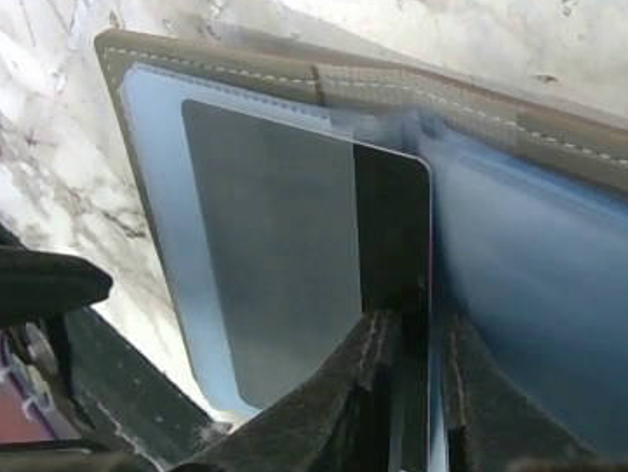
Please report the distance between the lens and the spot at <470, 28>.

12.0 centimetres

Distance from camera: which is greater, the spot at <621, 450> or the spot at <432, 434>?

the spot at <432, 434>

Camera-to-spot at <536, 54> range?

11.2 centimetres

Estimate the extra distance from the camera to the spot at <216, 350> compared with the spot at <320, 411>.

9.8 centimetres

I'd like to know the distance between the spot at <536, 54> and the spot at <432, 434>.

8.5 centimetres

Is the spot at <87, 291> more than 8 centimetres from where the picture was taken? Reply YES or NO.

YES

